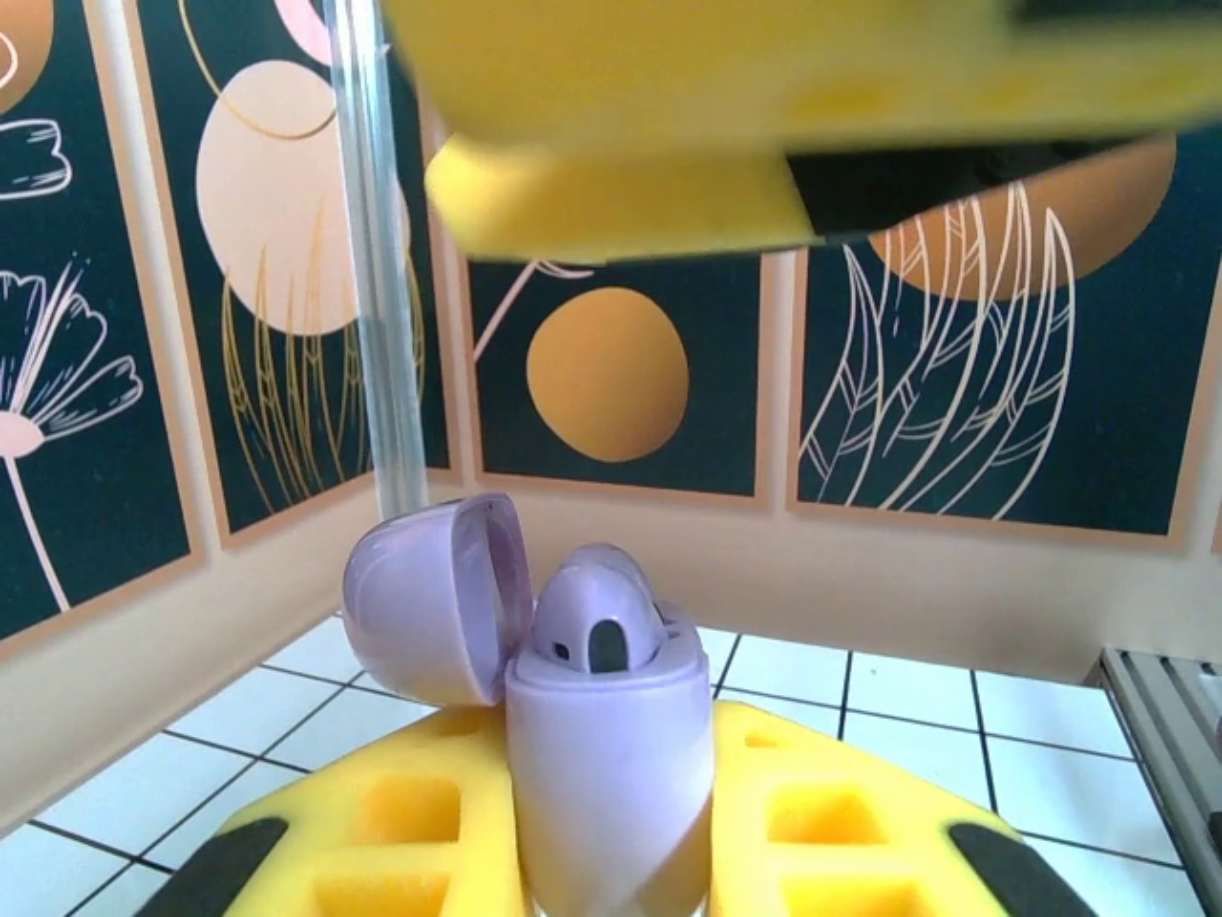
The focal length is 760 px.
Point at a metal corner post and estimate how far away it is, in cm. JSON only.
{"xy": [358, 46], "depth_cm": 74.8}
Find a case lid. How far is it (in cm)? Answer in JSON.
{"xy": [440, 602], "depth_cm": 6.9}
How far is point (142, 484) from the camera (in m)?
0.594
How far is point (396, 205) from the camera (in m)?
0.798
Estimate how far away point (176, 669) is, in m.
0.633
